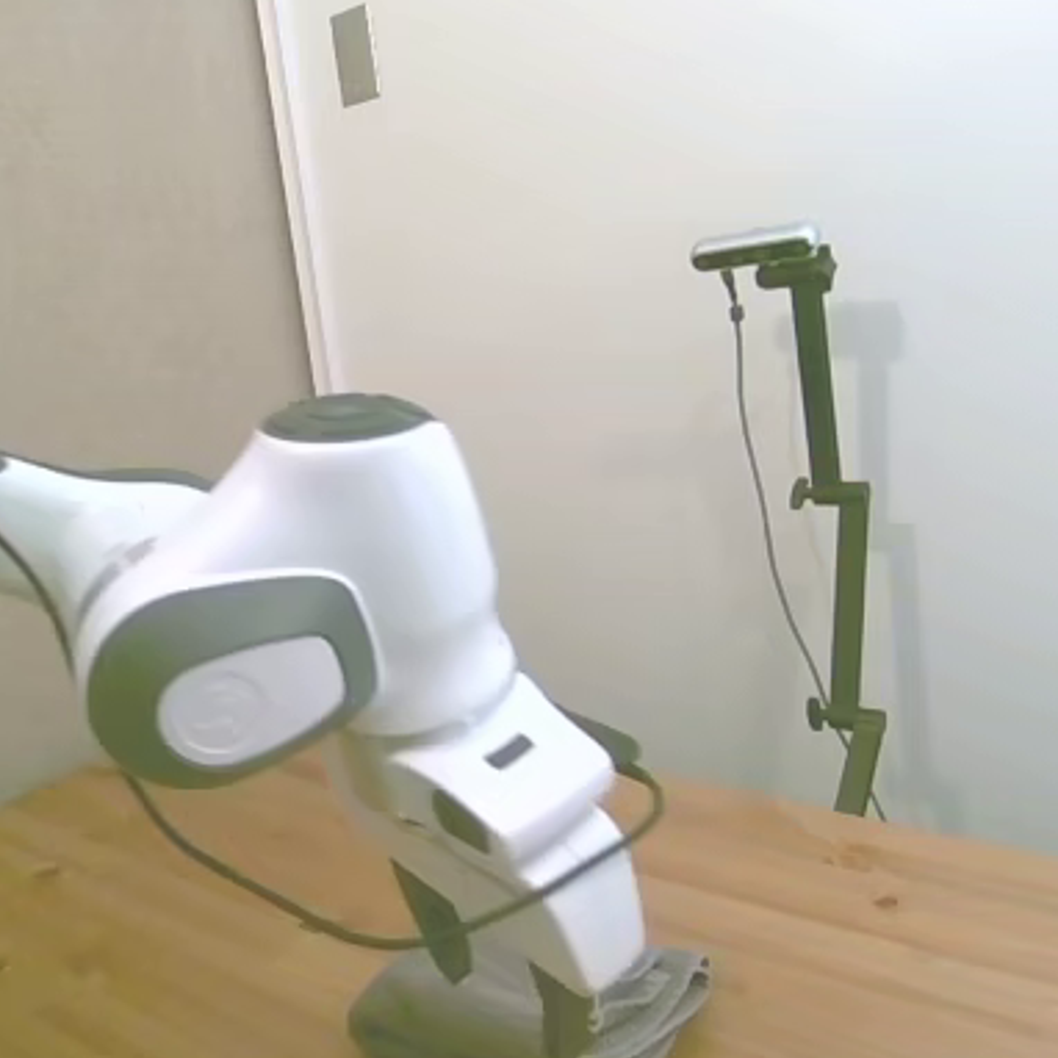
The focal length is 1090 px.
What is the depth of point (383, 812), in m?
0.557
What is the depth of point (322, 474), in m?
0.407
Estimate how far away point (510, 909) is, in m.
0.486
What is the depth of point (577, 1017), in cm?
53.0
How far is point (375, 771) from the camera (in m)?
0.473
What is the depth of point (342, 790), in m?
0.591
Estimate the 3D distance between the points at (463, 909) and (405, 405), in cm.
30.5
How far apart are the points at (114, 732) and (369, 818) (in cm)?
20.4
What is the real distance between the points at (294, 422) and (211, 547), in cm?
5.8
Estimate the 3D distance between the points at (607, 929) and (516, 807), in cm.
7.0
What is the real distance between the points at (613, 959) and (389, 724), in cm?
13.6
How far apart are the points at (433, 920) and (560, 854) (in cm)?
17.3
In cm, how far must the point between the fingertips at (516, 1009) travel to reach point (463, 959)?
4.2
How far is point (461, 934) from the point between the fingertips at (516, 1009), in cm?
4.9
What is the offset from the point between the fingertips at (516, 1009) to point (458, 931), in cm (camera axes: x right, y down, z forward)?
-3.0, -3.5, 1.9
